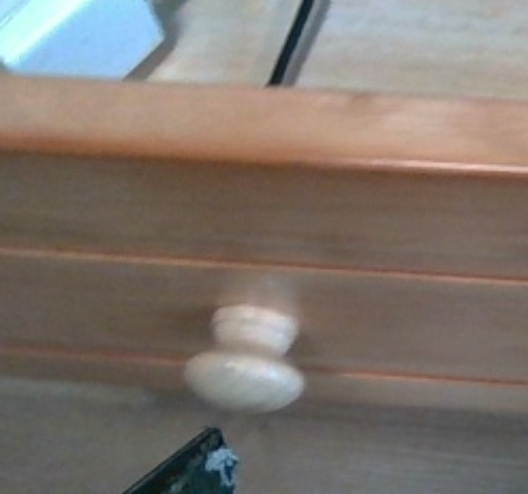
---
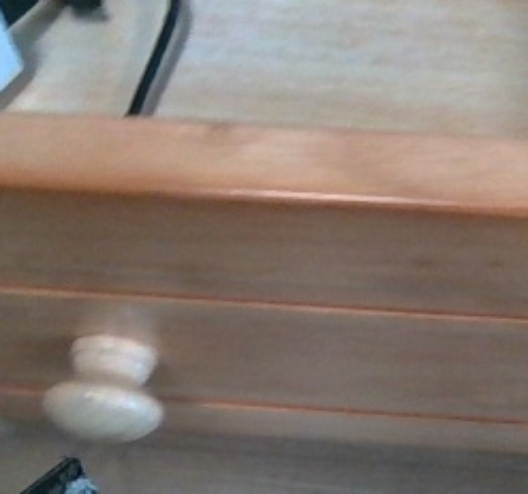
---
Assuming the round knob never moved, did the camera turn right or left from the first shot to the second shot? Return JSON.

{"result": "right"}

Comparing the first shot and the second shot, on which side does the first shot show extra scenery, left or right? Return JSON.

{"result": "left"}

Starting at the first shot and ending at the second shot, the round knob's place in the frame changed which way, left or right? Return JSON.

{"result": "left"}

